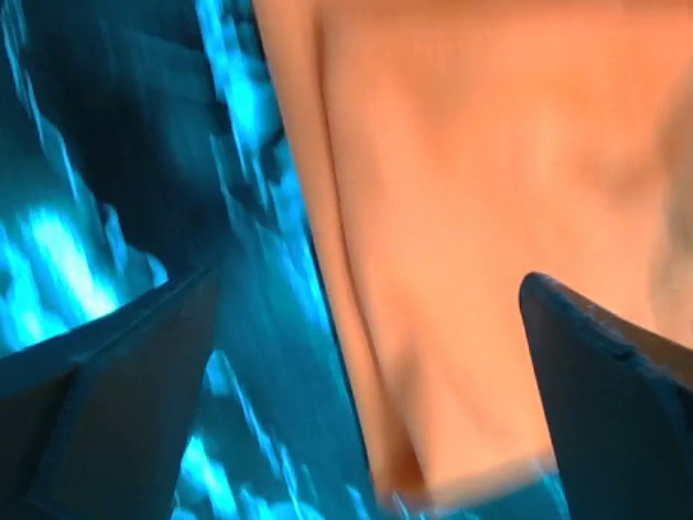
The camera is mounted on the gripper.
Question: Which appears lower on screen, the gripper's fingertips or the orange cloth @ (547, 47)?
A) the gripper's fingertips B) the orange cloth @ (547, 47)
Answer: A) the gripper's fingertips

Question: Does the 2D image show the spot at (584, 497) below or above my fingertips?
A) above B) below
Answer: B) below

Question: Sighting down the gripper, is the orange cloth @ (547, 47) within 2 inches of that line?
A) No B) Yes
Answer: A) No

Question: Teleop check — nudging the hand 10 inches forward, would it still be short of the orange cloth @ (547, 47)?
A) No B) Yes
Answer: A) No

